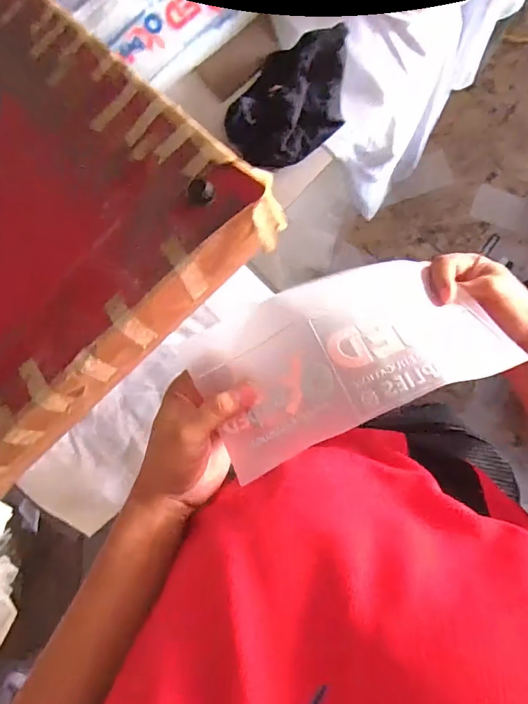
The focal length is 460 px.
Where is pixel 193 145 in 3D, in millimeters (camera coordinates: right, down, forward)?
(-42, -123, 273)

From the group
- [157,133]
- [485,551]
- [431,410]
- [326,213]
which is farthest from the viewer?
[326,213]

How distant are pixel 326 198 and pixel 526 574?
3.996 feet

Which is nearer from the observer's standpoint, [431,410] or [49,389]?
[49,389]

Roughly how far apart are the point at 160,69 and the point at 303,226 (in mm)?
742

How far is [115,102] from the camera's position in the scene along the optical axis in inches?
11.90

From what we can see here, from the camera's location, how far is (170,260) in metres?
0.255

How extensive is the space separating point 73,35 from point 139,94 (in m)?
0.095

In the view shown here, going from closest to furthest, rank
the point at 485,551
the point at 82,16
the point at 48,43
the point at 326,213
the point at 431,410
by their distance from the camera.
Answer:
the point at 485,551
the point at 48,43
the point at 431,410
the point at 82,16
the point at 326,213

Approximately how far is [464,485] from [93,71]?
41.9 centimetres

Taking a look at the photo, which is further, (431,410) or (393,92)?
(393,92)

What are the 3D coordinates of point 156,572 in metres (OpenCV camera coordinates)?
(-0.083, 0.170, 0.354)

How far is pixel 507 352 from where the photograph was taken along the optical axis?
0.318 meters

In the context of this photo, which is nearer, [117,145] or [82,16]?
[117,145]

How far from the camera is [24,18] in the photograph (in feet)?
1.159

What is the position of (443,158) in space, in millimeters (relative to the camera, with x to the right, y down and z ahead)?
(518, -560, 1328)

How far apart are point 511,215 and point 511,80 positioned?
396 millimetres

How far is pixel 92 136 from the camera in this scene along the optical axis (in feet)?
0.997

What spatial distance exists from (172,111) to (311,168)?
1.276 feet

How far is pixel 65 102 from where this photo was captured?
32.2 centimetres

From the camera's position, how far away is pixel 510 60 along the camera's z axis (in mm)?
1340

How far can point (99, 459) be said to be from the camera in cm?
50.8

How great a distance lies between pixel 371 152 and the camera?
2.226 ft
